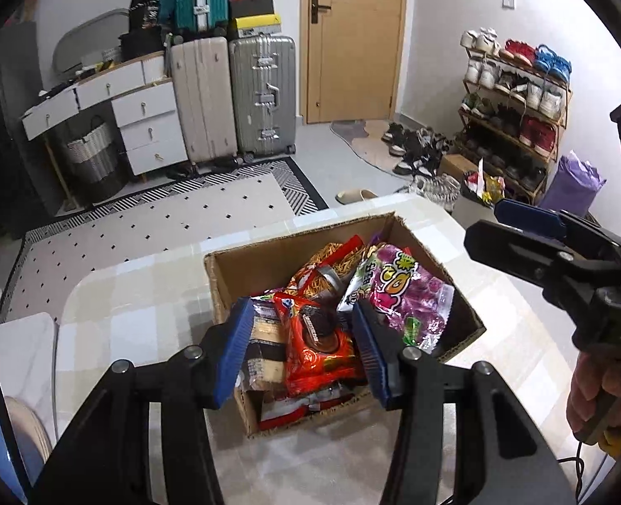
is the spot at (x=411, y=360) further away than 2 inches from cam
Yes or no?
=> Yes.
Tell me if the spot at (x=291, y=78) is farther away than the spot at (x=417, y=126). Yes or no?
=> No.
Camera distance of the spot at (x=260, y=23) (inches)?
=> 39.1 inches.
Which is farther out, the spot at (x=343, y=156) or the spot at (x=277, y=195)?
=> The spot at (x=343, y=156).
Estimate the distance between the camera and the spot at (x=331, y=424). In inches, please.
=> 8.4 inches.
